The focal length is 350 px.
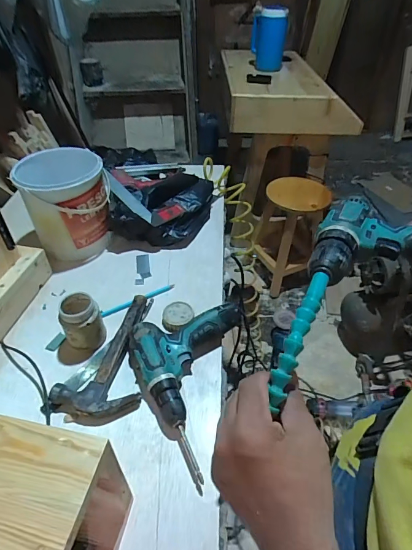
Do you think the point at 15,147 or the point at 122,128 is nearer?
the point at 15,147

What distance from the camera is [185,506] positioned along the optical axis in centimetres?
45.7

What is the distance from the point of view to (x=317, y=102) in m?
1.45

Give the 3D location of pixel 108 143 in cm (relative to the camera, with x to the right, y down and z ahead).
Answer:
(-63.2, -85.7, 226.8)

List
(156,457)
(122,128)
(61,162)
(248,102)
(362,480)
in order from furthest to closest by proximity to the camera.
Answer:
(122,128) > (248,102) > (61,162) > (156,457) > (362,480)

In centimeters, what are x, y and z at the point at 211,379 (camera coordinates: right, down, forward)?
(0.9, 17.5, 58.4)

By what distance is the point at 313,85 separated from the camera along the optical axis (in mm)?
1492

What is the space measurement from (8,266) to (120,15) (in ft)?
7.01

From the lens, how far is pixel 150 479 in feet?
1.56

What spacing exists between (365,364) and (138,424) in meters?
1.14

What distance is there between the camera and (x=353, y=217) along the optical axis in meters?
0.39

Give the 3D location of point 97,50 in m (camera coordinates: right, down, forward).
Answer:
(-0.650, -1.342, 2.078)

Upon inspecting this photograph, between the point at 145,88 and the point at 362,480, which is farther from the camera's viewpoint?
the point at 145,88

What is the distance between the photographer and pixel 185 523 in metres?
0.45

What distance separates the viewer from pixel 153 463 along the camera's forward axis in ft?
1.61

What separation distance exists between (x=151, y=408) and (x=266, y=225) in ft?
4.95

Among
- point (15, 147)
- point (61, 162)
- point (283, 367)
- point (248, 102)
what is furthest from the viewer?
point (248, 102)

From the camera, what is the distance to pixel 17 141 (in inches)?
50.05

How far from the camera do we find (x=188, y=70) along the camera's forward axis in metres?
2.06

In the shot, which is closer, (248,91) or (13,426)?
(13,426)

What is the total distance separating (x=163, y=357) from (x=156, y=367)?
0.067 feet

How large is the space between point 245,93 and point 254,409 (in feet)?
4.93

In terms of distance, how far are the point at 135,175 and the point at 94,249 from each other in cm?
28.3
